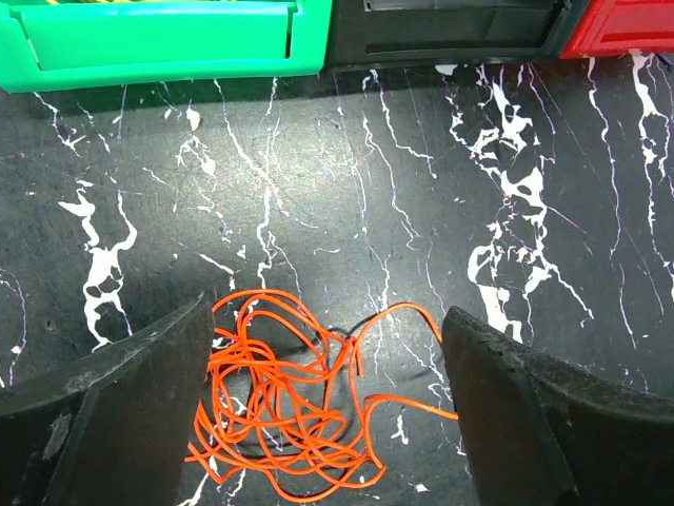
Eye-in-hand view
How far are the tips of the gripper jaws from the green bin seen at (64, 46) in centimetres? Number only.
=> 12.6
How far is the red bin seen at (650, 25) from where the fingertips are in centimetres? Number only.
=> 22.0
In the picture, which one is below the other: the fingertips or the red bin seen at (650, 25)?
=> the fingertips
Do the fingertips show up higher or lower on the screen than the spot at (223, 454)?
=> higher
